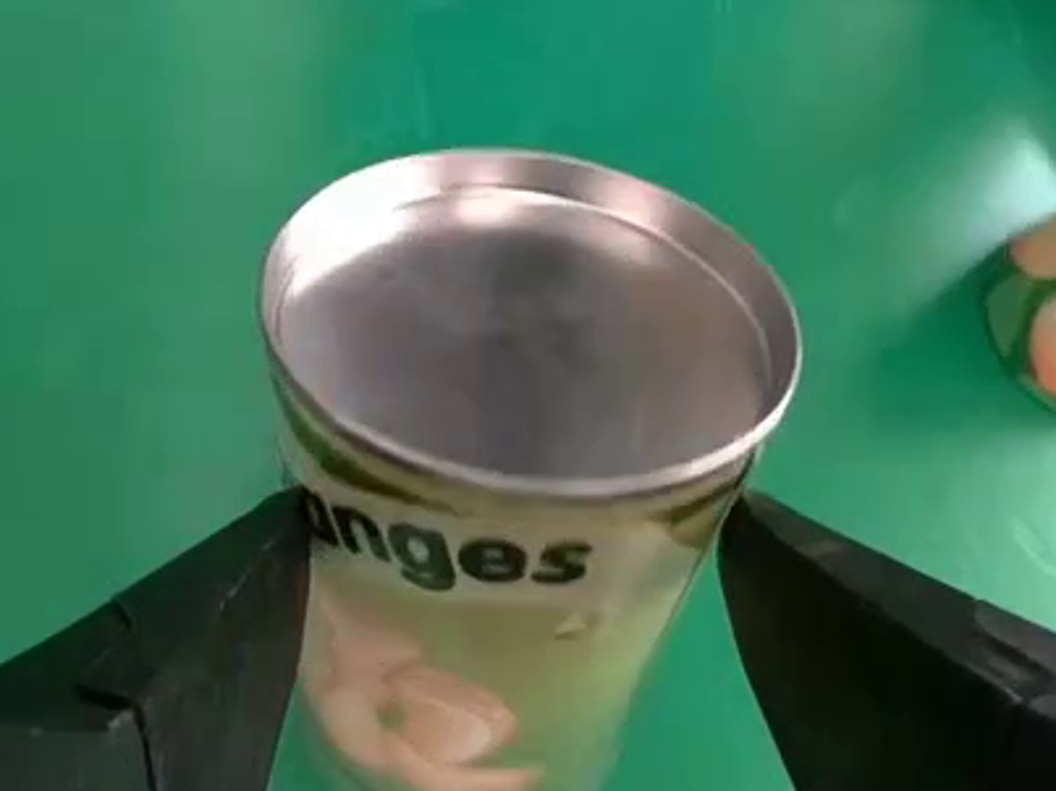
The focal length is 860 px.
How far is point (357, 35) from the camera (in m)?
0.225
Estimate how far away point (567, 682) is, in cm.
11.2
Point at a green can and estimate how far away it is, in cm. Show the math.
Position in the image: (525, 454)
Opposite edges: (308, 512), (751, 467)
Size in the image = √((751 − 308)² + (512 − 467)²) = 445 px
True size ≈ 5.1 cm
Depth = focal length × true size / size in the image = 860 × 5.1 / 445 = 9.9 cm
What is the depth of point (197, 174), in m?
0.210
